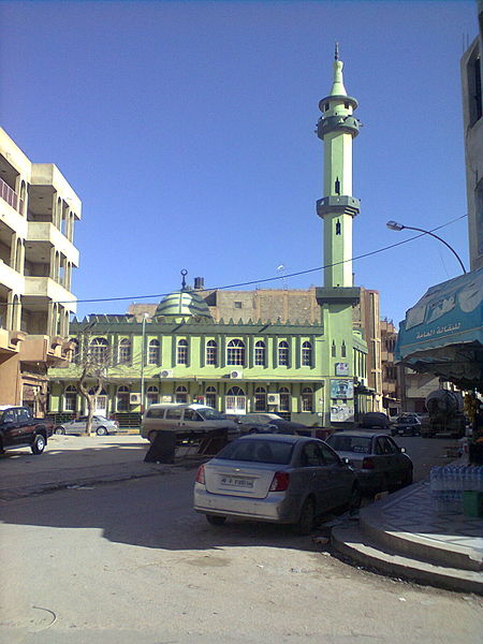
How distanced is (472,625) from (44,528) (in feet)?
20.2

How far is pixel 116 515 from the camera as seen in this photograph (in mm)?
10328

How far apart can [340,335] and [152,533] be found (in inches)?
1930

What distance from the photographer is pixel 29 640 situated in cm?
481

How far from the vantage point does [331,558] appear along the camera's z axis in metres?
7.82

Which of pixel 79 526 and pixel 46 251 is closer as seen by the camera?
pixel 79 526

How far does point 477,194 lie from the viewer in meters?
14.9

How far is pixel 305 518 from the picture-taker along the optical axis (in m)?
9.02

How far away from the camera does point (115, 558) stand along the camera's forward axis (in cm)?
730

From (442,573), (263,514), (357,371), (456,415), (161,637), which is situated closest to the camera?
(161,637)

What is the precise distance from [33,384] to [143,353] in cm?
1676

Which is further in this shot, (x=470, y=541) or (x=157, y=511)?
(x=157, y=511)

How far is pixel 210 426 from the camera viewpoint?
2594 centimetres

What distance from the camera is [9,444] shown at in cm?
2081

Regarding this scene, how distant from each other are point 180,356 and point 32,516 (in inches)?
1783

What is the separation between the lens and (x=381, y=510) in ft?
32.9

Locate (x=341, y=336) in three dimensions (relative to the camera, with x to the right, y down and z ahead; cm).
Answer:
(911, 132, 5669)

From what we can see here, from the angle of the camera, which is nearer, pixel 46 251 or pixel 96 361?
pixel 46 251

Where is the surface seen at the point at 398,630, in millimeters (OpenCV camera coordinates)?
(1322, 2594, 5250)

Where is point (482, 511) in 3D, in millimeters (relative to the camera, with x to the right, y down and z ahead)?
(3584, 2818, 9289)

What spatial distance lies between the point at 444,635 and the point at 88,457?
19.0 meters

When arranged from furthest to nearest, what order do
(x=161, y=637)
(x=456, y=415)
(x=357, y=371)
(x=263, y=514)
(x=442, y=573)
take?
(x=357, y=371) > (x=456, y=415) > (x=263, y=514) > (x=442, y=573) > (x=161, y=637)

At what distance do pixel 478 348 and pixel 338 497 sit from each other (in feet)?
11.3
